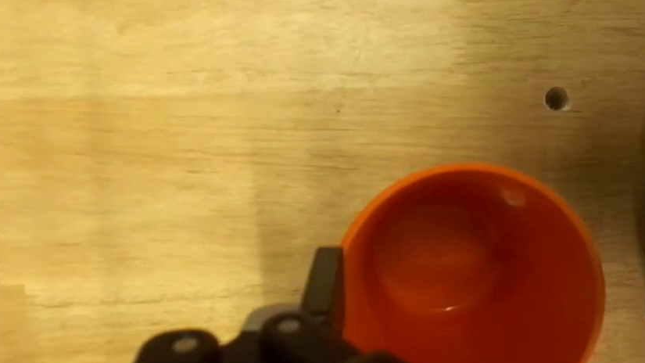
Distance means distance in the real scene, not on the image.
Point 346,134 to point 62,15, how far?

It comes to 0.127m.

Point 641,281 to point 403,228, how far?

It comes to 0.106m.

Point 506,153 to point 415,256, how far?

It comes to 0.058m.

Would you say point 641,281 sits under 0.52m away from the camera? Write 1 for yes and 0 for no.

1

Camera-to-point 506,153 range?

Close to 0.235m.

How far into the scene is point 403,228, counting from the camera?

0.230m.

